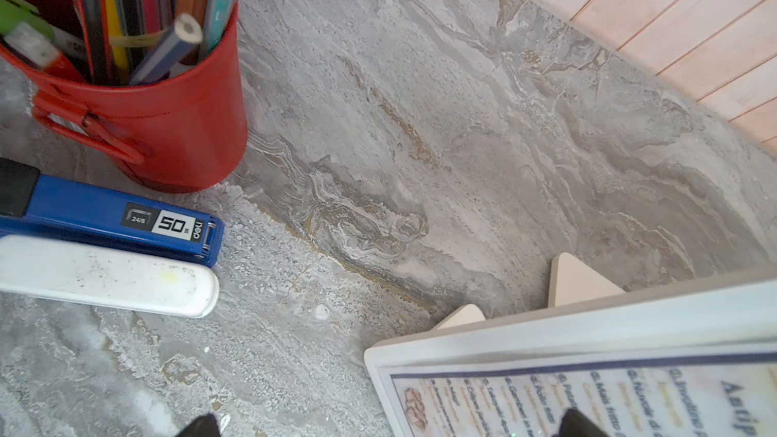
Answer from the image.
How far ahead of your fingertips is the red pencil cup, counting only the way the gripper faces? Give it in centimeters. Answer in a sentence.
Moving straight along its axis, the tool tip reaches the level of the red pencil cup after 11.0 centimeters.

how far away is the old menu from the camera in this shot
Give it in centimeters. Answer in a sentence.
The camera is separated from the old menu by 8.9 centimeters.

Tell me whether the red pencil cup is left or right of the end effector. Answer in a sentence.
Relative to the end effector, the red pencil cup falls on the left.

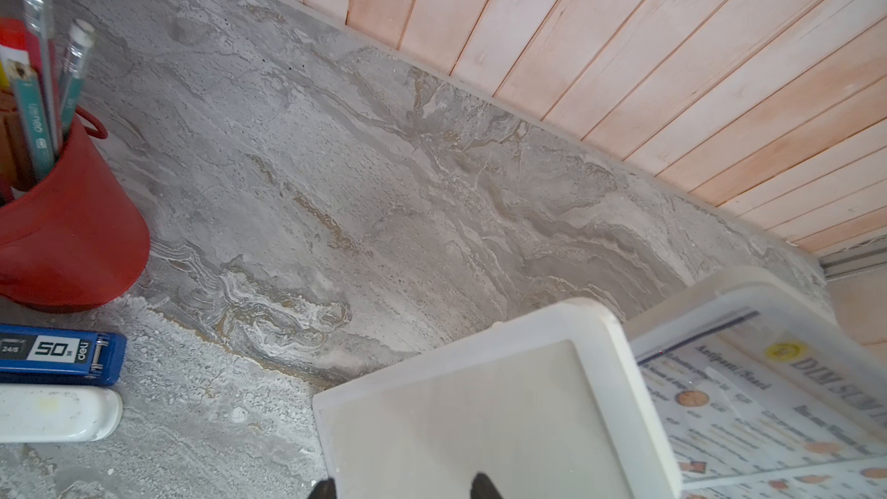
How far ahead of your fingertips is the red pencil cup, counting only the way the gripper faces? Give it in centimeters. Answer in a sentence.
Moving straight along its axis, the tool tip reaches the level of the red pencil cup after 10.2 centimeters.

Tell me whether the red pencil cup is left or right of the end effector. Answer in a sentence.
Relative to the end effector, the red pencil cup falls on the left.

